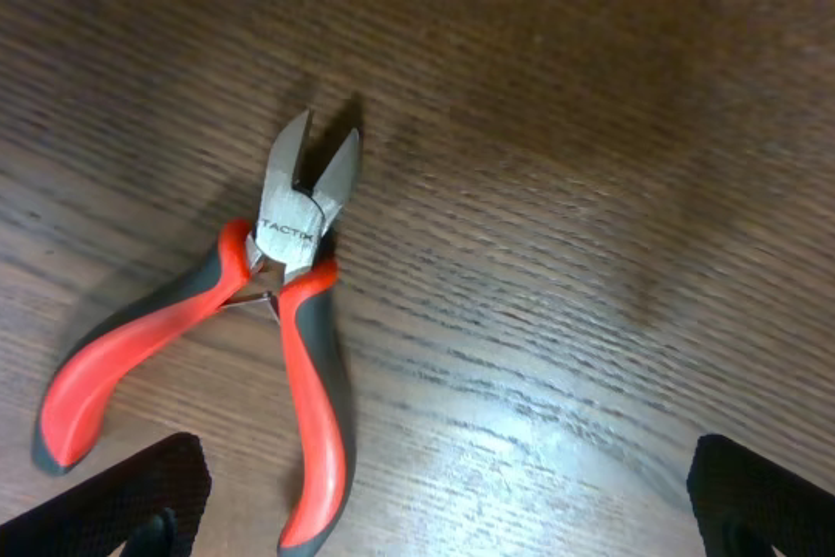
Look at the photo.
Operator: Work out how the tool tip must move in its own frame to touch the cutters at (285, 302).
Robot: It's 1.3 in left, 1.0 in up and 0.7 in forward.
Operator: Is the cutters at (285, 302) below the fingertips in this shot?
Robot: No.
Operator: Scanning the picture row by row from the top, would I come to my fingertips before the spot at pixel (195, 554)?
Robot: Yes.
